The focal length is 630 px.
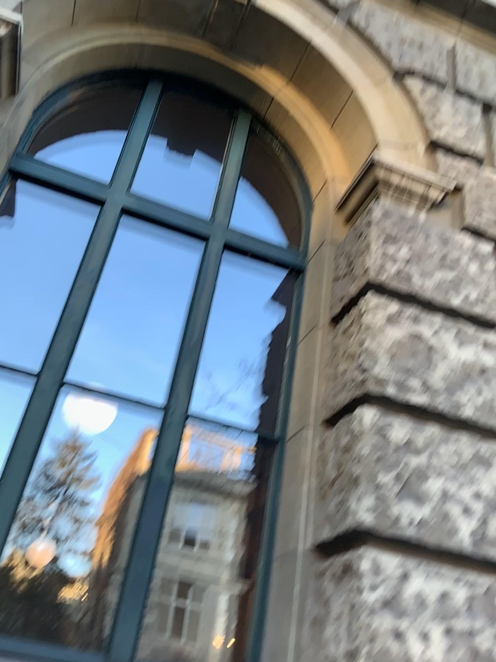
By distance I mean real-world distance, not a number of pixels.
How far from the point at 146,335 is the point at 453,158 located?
1.82m

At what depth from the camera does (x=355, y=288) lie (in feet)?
8.94

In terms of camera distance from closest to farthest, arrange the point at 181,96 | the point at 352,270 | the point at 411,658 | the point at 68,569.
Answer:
1. the point at 411,658
2. the point at 68,569
3. the point at 352,270
4. the point at 181,96

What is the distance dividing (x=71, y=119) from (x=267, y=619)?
3.33 metres

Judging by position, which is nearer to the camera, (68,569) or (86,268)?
(68,569)

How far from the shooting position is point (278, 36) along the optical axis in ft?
11.4

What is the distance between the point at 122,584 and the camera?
92.7 inches

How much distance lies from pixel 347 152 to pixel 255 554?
2080mm

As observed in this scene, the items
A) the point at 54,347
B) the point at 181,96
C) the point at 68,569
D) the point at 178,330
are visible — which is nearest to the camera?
the point at 68,569

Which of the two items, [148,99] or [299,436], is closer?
[299,436]

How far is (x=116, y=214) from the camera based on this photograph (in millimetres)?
3081

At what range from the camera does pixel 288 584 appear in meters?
2.38

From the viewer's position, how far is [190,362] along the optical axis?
2840 mm

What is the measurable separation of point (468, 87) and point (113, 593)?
10.7 ft

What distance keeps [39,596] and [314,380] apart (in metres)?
1.35

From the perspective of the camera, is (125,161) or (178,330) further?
(125,161)

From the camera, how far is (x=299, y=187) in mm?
3584

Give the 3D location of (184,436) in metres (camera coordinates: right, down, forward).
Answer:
(-0.27, 0.45, 2.70)

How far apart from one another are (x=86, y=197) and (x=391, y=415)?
5.99 feet

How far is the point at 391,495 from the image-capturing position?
7.13 ft

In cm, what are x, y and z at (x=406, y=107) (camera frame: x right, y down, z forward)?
(84, -118, 330)

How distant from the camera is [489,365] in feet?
8.38

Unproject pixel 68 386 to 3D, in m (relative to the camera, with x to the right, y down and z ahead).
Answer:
(-0.73, 0.23, 2.60)
